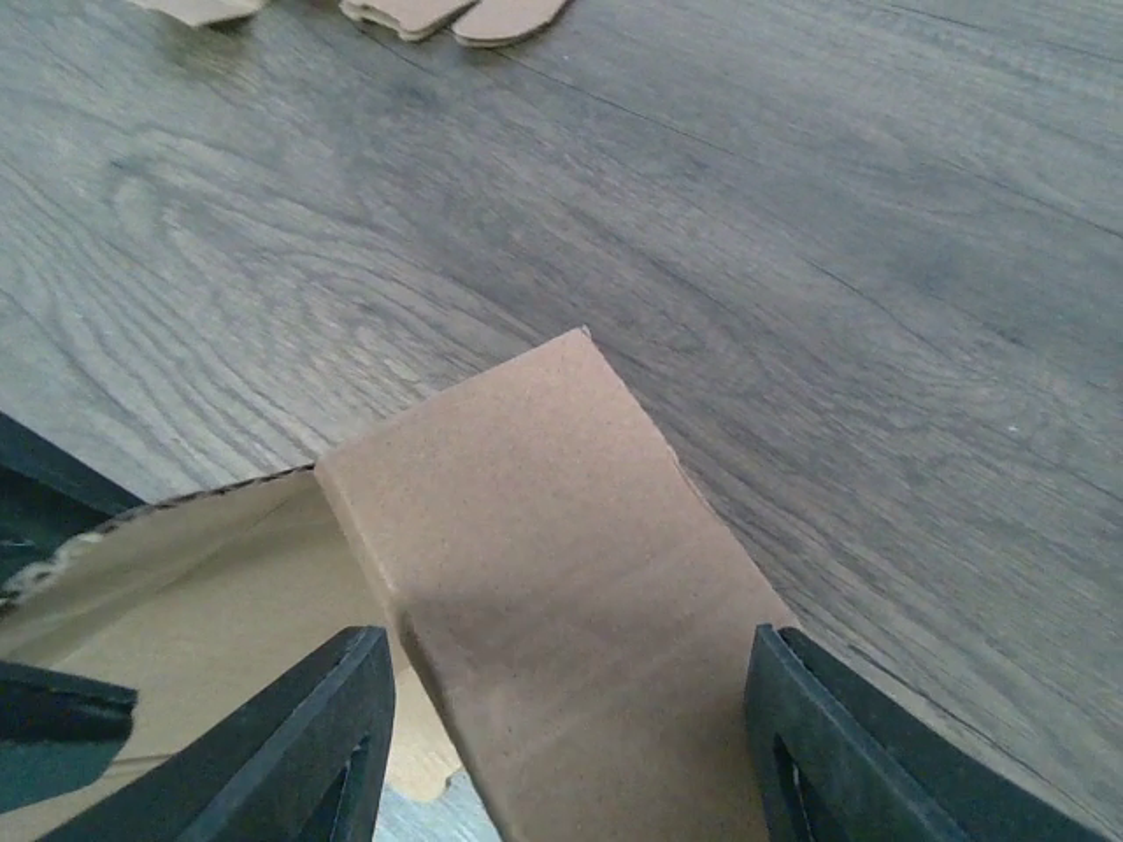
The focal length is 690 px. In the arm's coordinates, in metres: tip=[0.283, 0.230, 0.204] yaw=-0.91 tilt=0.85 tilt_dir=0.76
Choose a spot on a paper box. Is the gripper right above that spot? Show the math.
Paper box: pixel (571, 604)
Spot straight below the gripper: (572, 669)
Offset right in the image ≈ 0.000 m
Offset up in the image ≈ 0.009 m
Image right, in the arm's axes = (cos(yaw), sin(yaw)) = (cos(-0.91), sin(-0.91)) = (0.614, -0.790)
Image up, in the arm's axes = (-sin(yaw), cos(yaw)) = (0.790, 0.614)
Move = offset right × image right + offset up × image up = 0.000 × (0.614, -0.790) + 0.009 × (0.790, 0.614) = (0.007, 0.006) m
Goal = tip + move = (0.283, 0.230) + (0.007, 0.006) = (0.290, 0.236) m
Distance to move = √(0.007² + 0.006²) = 0.009 m
Lined up (within 0.02 m)? 0.009 < 0.02, so yes
